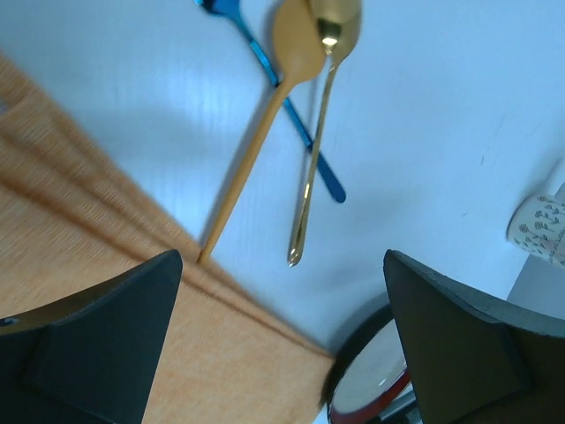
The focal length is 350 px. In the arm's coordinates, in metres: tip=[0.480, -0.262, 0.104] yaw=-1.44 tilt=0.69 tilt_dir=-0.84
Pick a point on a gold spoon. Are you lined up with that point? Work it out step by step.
Gold spoon: at (338, 17)
Going straight down, the gripper lands at: (206, 190)
Error right in the image ≈ 0.082 m
Error up in the image ≈ 0.090 m
Image right, in the arm's axes = (cos(yaw), sin(yaw)) = (cos(-1.44), sin(-1.44)) = (0.130, -0.991)
Image up, in the arm's axes = (-sin(yaw), cos(yaw)) = (0.991, 0.130)
Move = error right * image right + error up * image up = 0.082 * (0.130, -0.991) + 0.090 * (0.991, 0.130) = (0.100, -0.070) m
Target = tip + move = (0.480, -0.262) + (0.100, -0.070) = (0.580, -0.332) m
Length of the move = sqrt(0.100^2 + (-0.070)^2) = 0.122 m
Lined up (within 0.02 m)? 0.122 >= 0.02, so no
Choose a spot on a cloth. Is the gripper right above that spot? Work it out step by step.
Cloth: at (79, 224)
Going straight down, the gripper lands at: (206, 190)
Error right in the image ≈ -0.068 m
Error up in the image ≈ 0.003 m
Image right, in the arm's axes = (cos(yaw), sin(yaw)) = (cos(-1.44), sin(-1.44)) = (0.130, -0.991)
Image up, in the arm's axes = (-sin(yaw), cos(yaw)) = (0.991, 0.130)
Move = error right * image right + error up * image up = -0.068 * (0.130, -0.991) + 0.003 * (0.991, 0.130) = (-0.006, 0.068) m
Target = tip + move = (0.480, -0.262) + (-0.006, 0.068) = (0.474, -0.194) m
Length of the move = sqrt((-0.006)^2 + 0.068^2) = 0.068 m
Lined up (within 0.02 m)? 0.068 >= 0.02, so no
